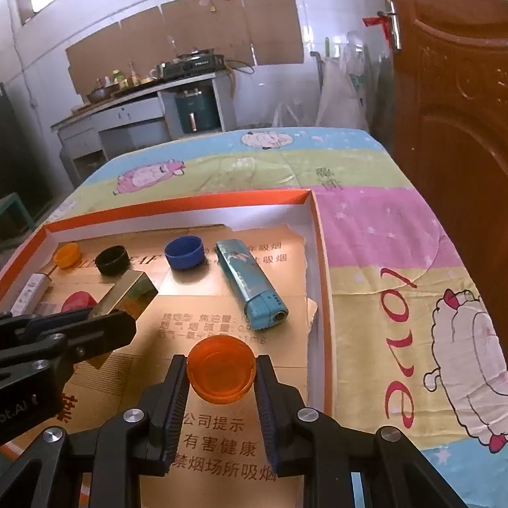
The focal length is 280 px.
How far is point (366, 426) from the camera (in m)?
0.112
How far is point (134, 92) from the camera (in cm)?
119.9
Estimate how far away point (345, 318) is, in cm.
15.6
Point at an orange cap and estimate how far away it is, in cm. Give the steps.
Pixel: (219, 363)
Opposite edges: (221, 334), (221, 404)
Span in pixels = 404 - 334 = 70 px
Physical span ≈ 3.1 cm
Distance from the camera = focal length * physical span / span in pixels = 280 * 3.1 / 70 = 12.4 cm
